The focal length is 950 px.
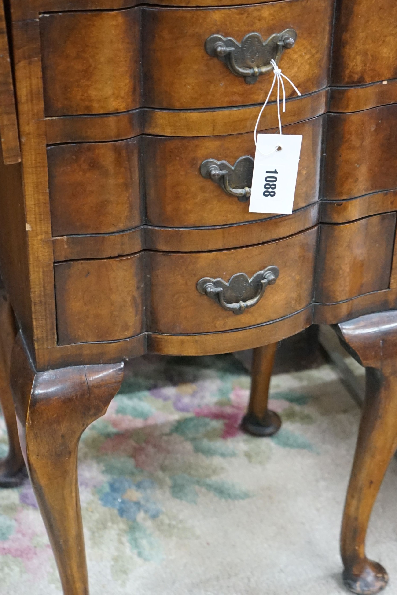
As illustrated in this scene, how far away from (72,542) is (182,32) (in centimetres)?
60

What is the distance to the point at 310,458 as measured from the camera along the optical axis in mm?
1530

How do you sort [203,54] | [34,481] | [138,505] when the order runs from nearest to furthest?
[203,54] < [34,481] < [138,505]

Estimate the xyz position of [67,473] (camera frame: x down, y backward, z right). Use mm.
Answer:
(193, -1048, -144)

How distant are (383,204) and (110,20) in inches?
14.4

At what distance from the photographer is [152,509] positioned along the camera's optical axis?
1439 mm

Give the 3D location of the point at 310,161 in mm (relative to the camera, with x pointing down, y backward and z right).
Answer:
(-139, -964, 114)

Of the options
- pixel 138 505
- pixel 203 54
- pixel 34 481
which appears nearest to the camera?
pixel 203 54

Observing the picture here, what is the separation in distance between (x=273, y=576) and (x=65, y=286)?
1.99ft

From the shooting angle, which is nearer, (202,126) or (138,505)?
(202,126)

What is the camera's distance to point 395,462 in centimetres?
152

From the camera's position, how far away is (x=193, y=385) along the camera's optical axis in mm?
1697

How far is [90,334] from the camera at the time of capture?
38.8 inches

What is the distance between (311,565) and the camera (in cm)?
135

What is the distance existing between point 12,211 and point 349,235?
356 mm

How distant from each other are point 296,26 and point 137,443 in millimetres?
867

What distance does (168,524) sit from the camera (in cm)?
141

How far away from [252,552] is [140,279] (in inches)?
22.5

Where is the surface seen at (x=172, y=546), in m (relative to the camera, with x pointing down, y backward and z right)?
(0.36, -1.38, -0.04)

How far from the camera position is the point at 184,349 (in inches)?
40.0

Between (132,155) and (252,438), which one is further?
(252,438)

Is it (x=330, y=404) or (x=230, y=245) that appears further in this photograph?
(x=330, y=404)

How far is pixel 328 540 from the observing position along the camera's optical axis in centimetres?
139
